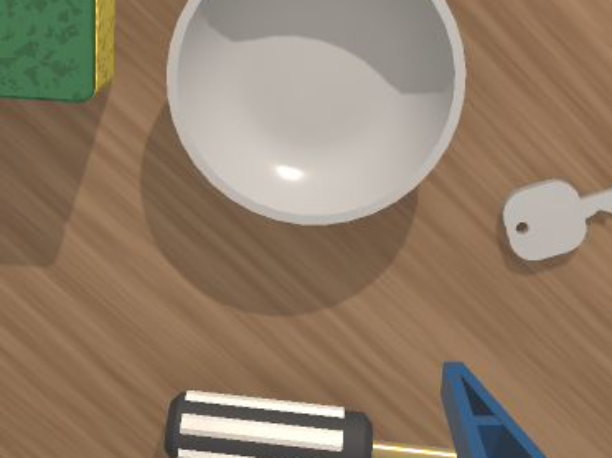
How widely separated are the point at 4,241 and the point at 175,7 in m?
0.095

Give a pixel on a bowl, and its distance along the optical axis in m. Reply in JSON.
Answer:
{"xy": [315, 76], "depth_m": 0.281}

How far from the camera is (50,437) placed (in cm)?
32.6

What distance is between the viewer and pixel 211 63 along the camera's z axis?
276 mm

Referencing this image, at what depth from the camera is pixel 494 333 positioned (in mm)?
311

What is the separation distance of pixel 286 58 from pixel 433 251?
0.255 feet

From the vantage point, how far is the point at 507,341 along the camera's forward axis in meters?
0.312

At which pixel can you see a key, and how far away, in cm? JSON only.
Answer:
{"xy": [558, 214], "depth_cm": 29.5}

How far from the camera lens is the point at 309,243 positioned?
30.2 cm

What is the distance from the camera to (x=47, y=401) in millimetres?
322

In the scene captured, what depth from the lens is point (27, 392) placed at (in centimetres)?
32.1

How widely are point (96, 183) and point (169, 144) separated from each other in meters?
0.027

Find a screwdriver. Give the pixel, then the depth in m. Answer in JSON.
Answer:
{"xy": [282, 439], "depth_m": 0.299}

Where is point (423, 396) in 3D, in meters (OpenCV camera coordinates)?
(0.039, 0.056, 0.319)

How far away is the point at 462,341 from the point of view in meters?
0.312

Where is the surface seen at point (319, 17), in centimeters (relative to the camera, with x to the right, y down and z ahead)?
(0.4, -6.2, 27.5)

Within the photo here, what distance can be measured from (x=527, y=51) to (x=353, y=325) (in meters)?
0.102
